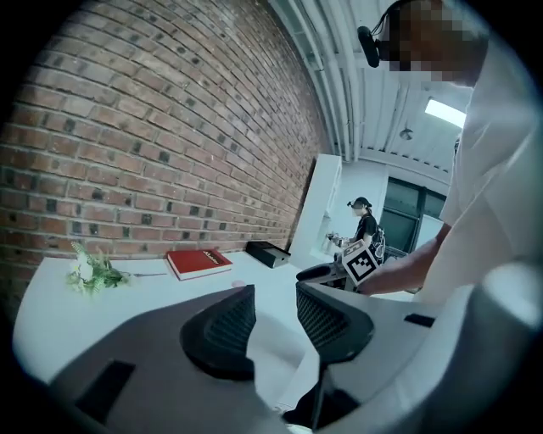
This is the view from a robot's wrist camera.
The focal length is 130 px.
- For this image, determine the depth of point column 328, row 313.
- ~0.062 meters
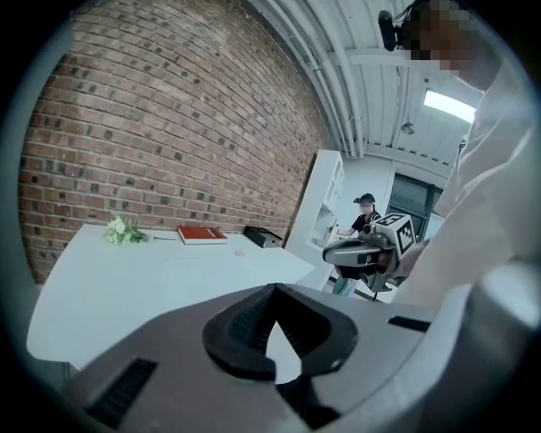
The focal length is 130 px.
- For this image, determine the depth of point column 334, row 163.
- ~1.329 meters
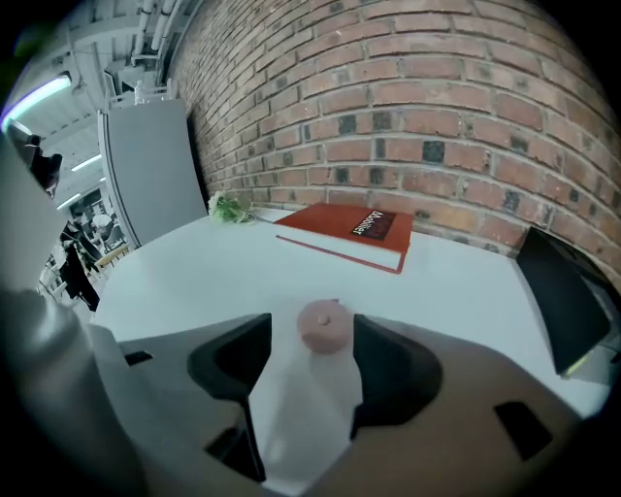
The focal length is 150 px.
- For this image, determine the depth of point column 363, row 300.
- ~0.158 meters
